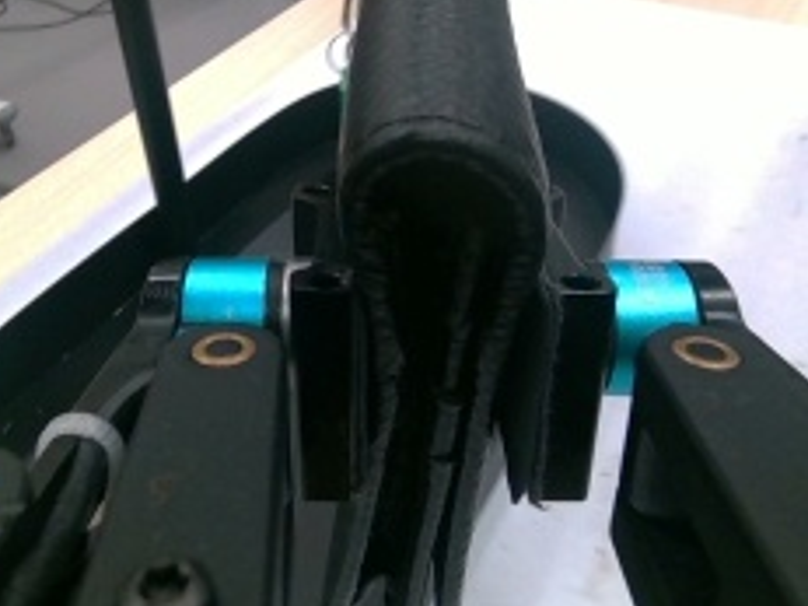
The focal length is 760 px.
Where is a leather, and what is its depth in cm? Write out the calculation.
Location: (442, 183)
Edges: (345, 224), (544, 231)
Size in the image = √((544 - 345)² + (231 - 224)²) = 199 px
True size ≈ 2.0 cm
Distance from the camera = focal length · true size / size in the image = 760 · 2.0 / 199 = 7.6 cm
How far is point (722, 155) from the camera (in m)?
0.347
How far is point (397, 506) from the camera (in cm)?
9.2
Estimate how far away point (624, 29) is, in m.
0.449
